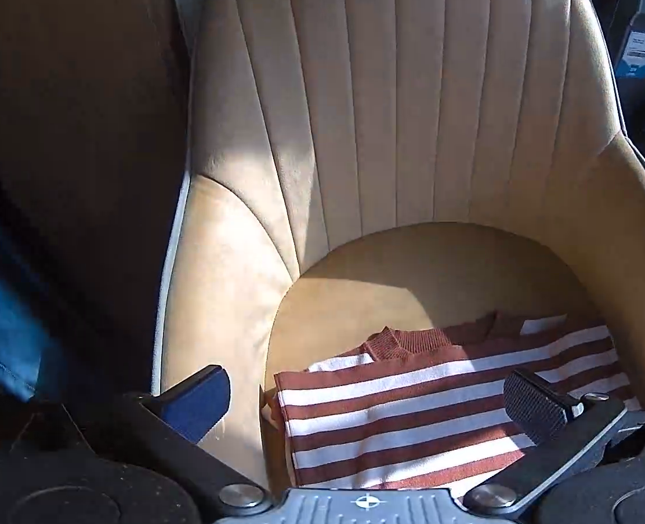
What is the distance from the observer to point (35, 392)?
513 millimetres

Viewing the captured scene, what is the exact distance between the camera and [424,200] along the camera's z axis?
507 mm

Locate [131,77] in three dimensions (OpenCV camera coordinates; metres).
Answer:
(-0.214, -0.201, 0.413)

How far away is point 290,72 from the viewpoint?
1.239 feet

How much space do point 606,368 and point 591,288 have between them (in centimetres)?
10.3

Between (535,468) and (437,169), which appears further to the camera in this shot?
(437,169)

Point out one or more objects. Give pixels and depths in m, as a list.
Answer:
- folded rust-and-white striped sweater (422, 405): 0.407 m

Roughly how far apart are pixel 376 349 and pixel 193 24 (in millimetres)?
395

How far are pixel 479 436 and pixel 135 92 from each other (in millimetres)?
518

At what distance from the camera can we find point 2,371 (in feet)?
1.49

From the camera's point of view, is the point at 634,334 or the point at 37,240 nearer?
the point at 634,334

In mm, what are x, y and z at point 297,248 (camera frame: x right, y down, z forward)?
(-28, -16, 493)

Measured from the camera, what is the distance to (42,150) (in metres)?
0.46

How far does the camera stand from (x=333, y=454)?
0.38 metres

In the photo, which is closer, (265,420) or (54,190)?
(265,420)

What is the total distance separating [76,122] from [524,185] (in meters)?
0.54

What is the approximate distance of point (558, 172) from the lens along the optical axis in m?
0.44

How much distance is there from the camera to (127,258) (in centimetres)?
64.0
